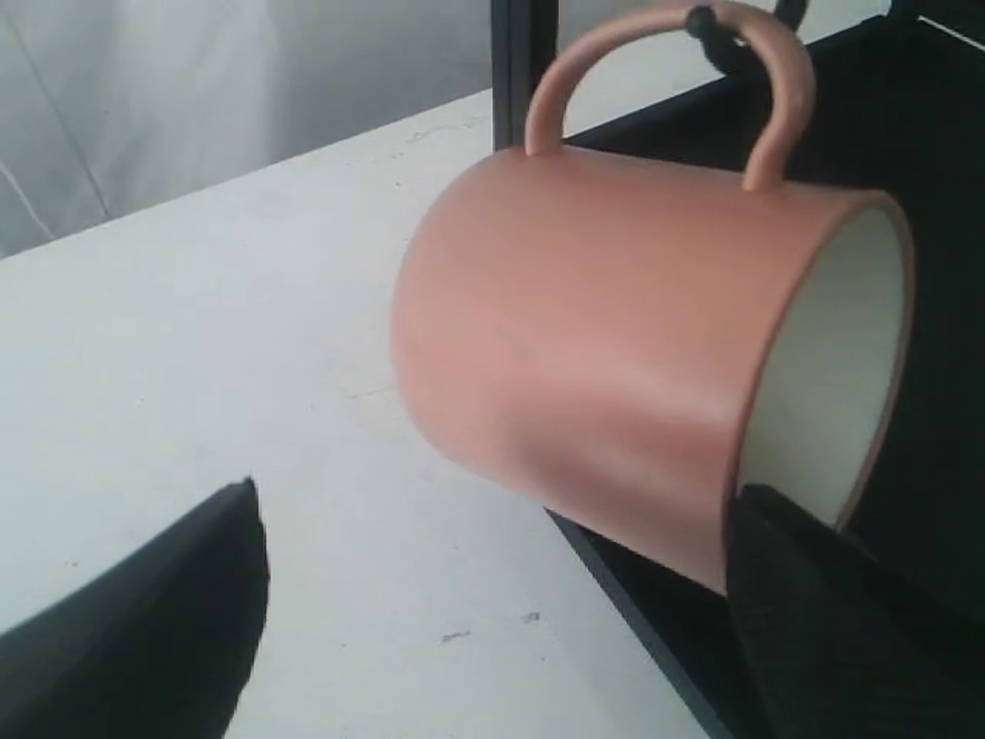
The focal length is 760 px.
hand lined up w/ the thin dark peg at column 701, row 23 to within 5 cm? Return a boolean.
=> False
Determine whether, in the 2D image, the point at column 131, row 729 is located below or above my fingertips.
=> Below
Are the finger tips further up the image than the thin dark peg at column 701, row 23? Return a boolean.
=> False
